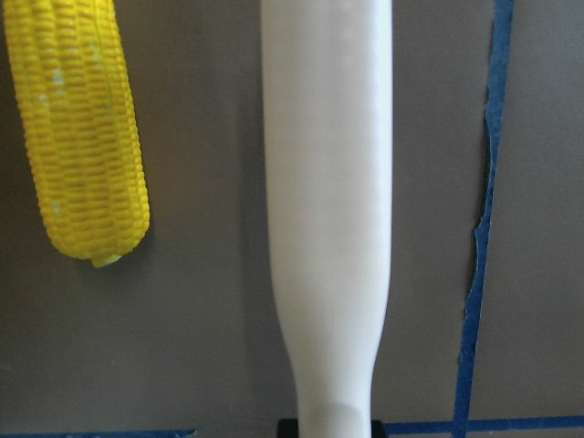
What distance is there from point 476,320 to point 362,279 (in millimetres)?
194

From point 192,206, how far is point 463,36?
0.173m

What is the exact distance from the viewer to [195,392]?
0.923ft

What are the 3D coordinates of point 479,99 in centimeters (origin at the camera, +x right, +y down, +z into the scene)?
(10.1, -6.4, 22.9)

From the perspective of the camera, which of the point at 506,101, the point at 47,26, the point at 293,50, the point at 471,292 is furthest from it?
the point at 471,292

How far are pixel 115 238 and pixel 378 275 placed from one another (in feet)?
0.464

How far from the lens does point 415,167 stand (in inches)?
9.45

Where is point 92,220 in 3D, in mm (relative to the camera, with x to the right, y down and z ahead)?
(-93, 1, 195)

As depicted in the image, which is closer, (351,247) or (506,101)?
(351,247)

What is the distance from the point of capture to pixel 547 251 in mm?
255

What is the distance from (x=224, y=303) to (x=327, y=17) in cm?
19.6

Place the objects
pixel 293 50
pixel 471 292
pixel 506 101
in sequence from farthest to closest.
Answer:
pixel 471 292 → pixel 506 101 → pixel 293 50

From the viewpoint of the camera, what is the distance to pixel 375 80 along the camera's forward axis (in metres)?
0.108

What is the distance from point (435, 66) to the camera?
22.4 centimetres

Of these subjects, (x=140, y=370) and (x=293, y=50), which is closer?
(x=293, y=50)

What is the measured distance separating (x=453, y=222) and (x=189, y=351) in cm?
18.3

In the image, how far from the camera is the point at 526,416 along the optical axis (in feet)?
0.948

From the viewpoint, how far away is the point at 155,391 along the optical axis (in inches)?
11.06

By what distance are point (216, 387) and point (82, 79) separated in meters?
0.202

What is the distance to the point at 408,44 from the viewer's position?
22.1cm

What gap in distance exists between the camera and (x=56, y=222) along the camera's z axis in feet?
0.638

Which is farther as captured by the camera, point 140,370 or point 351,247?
point 140,370

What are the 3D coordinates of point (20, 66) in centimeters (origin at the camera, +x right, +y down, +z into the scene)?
(-11.6, -6.5, 17.9)
